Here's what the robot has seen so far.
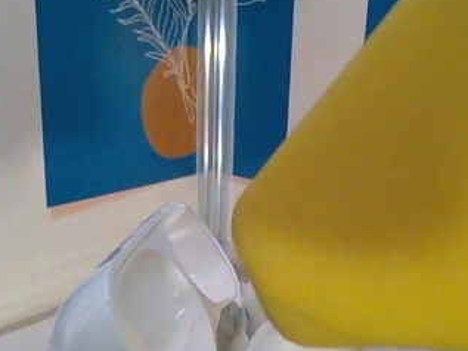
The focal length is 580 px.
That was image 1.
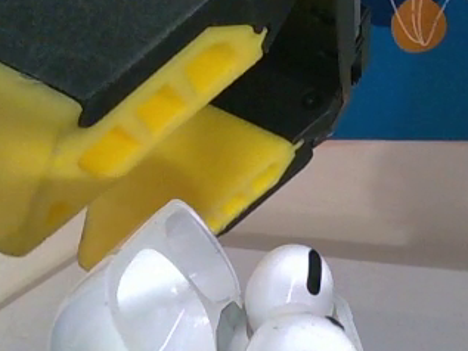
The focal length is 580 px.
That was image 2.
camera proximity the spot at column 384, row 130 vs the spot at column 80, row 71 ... the spot at column 80, row 71
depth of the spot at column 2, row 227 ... 10.5 centimeters
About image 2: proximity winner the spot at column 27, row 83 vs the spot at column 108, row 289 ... the spot at column 108, row 289
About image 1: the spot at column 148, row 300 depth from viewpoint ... 7.0 centimeters
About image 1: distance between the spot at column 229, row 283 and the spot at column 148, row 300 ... 2.5 centimeters
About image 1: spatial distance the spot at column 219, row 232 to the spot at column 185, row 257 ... 83.6 centimeters
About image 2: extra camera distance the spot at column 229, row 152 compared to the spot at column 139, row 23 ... 7.1 centimeters
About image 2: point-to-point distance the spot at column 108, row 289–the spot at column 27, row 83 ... 4.0 centimeters
